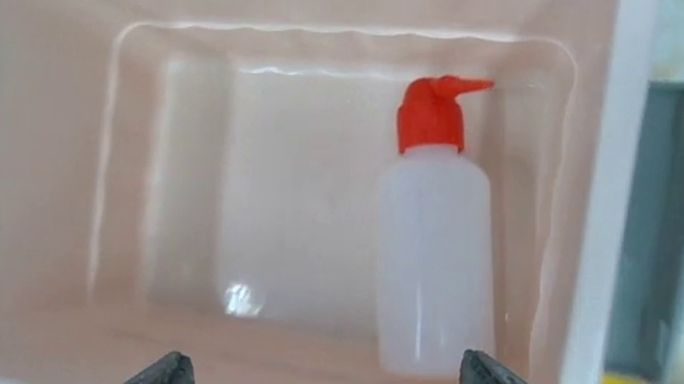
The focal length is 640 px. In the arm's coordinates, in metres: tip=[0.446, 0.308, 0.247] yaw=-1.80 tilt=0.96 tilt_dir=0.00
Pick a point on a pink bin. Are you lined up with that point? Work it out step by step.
Pink bin: pixel (16, 112)
Spot straight below the gripper: (440, 335)
Offset right in the image ≈ -0.196 m
Offset up in the image ≈ 0.107 m
Image right, in the arm's axes = (cos(yaw), sin(yaw)) = (cos(-1.80), sin(-1.80)) = (-0.227, -0.974)
Image up, in the arm's axes = (-sin(yaw), cos(yaw)) = (0.974, -0.227)
Move = offset right * image right + offset up * image up = -0.196 * (-0.227, -0.974) + 0.107 * (0.974, -0.227) = (0.149, 0.167) m
Target = tip + move = (0.446, 0.308) + (0.149, 0.167) = (0.595, 0.475) m
Distance to move = sqrt(0.149^2 + 0.167^2) = 0.224 m
Lined up (within 0.02 m)? 0.224 >= 0.02, so no
